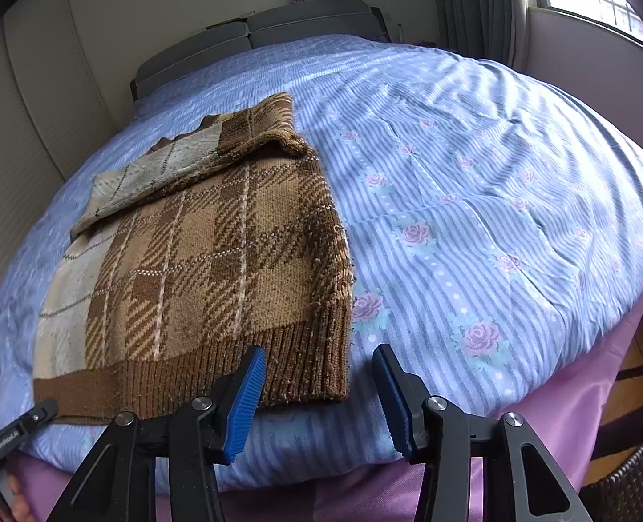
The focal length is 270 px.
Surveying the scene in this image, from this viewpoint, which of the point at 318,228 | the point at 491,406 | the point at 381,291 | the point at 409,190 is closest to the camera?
the point at 491,406

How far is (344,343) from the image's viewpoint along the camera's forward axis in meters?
0.12

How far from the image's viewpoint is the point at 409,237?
0.18 metres

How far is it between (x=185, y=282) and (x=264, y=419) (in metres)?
0.13

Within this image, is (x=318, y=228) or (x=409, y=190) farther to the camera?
(x=409, y=190)

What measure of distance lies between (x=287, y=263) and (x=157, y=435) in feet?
0.44

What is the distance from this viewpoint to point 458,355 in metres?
0.11

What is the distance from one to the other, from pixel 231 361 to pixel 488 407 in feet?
0.45

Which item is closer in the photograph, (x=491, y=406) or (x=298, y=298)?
(x=491, y=406)

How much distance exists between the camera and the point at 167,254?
0.22 m

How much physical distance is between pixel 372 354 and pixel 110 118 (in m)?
2.78

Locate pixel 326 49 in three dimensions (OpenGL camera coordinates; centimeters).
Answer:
(2.7, 107.3, -108.3)

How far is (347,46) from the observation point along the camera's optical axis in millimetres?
1098

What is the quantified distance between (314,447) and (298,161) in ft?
0.82

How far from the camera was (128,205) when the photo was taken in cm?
28.3

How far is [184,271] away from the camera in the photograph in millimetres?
205

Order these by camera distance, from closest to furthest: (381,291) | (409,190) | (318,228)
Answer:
1. (381,291)
2. (318,228)
3. (409,190)

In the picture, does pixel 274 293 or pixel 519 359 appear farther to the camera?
pixel 274 293

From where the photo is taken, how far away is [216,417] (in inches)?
2.64

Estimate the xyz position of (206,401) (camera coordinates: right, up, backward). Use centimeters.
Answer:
(-3.6, -4.3, -7.2)

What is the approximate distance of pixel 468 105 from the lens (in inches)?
12.74

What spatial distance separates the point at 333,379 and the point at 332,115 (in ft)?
1.12

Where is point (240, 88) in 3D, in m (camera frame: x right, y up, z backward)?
(-0.215, 0.466, -0.607)
